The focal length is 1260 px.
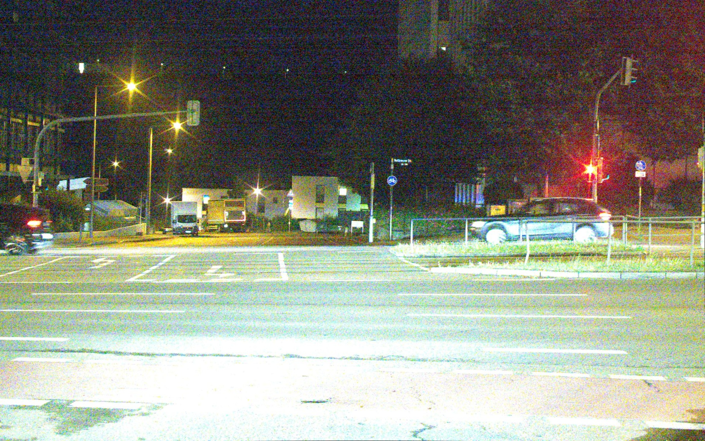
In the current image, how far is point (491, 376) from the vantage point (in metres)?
11.5

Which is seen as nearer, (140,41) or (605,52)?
(140,41)

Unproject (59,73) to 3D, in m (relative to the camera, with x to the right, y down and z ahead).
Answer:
(-18.00, -8.75, 77.83)

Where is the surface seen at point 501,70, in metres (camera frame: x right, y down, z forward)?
(6.31, -6.04, 52.43)

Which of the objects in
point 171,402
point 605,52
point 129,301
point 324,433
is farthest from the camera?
point 605,52

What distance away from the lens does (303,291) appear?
2079cm

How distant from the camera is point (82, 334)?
14.3 m

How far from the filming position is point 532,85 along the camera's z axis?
53942 mm

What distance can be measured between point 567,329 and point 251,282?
9092mm

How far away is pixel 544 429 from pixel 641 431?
692 mm

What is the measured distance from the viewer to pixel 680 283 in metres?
22.2

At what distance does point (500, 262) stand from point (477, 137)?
24.2 metres

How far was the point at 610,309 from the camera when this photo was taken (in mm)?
18071

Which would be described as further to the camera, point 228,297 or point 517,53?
point 517,53

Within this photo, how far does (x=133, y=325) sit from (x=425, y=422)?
7.10 meters

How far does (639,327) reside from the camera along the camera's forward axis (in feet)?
52.4

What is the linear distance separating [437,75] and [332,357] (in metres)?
47.1

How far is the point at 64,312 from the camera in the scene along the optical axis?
17.2m

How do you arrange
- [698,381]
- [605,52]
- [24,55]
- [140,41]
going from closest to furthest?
[698,381] → [140,41] → [605,52] → [24,55]

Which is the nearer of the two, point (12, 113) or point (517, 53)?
point (517, 53)

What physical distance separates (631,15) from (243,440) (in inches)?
1992

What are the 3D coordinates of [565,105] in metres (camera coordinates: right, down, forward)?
(9.32, -4.75, 54.38)

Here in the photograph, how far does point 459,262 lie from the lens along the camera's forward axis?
30.3 m
